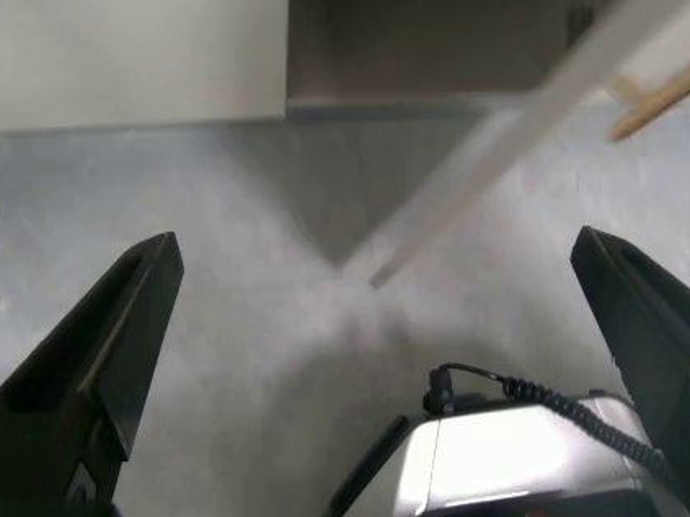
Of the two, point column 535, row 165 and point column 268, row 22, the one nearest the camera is point column 268, row 22.
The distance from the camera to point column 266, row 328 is 77.0 cm.
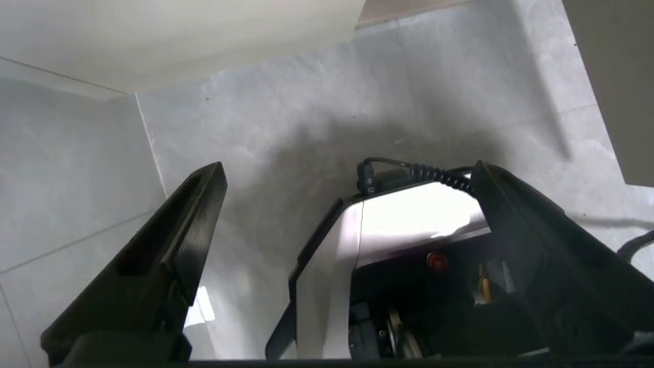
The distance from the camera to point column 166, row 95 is 63.7 cm.
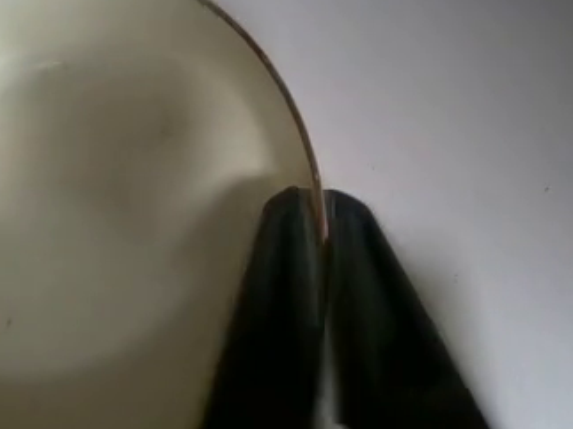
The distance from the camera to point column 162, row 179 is 17.7 cm.
